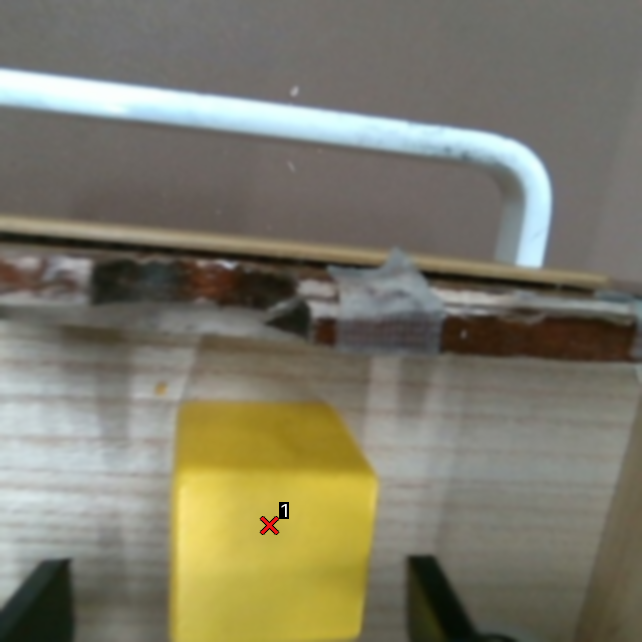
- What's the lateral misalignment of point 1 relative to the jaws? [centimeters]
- right by 0.9 centimeters
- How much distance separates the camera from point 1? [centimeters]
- 13.0 centimeters
